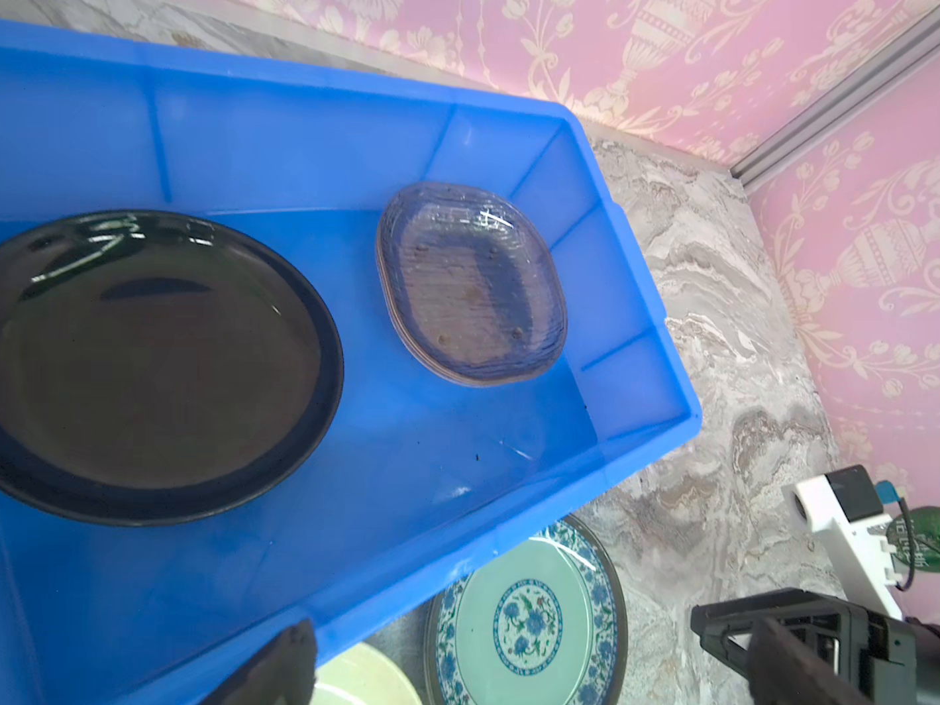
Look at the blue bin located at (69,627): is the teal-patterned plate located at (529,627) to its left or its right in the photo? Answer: Right
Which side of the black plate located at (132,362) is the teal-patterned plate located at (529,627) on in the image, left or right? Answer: Right
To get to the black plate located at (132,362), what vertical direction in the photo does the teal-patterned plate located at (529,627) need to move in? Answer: Up
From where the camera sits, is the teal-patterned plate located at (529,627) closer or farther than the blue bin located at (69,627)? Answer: Farther
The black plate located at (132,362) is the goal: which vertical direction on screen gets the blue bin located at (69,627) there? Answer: Up
